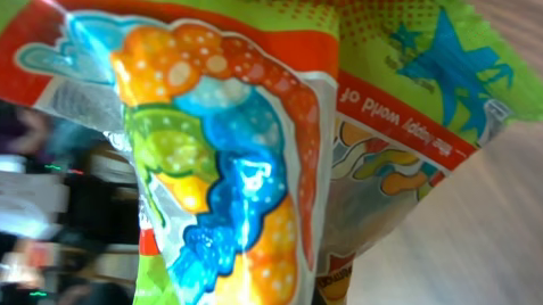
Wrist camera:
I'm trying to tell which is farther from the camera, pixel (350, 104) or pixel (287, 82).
pixel (350, 104)
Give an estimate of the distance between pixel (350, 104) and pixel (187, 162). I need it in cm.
about 4.9 cm
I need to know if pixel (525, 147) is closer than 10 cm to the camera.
no
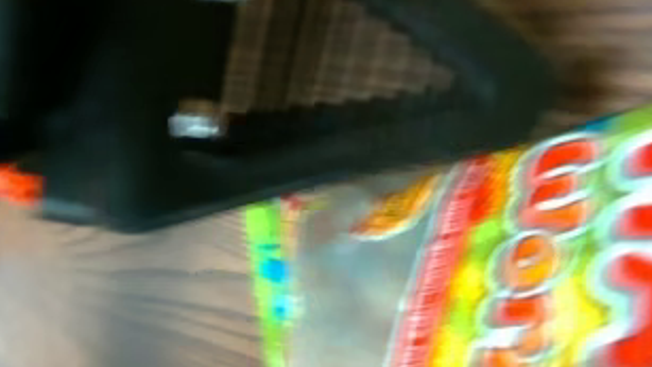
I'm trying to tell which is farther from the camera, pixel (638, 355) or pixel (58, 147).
pixel (638, 355)
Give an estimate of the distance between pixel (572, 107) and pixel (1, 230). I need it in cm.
about 46.9 cm
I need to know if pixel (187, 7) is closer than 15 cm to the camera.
yes
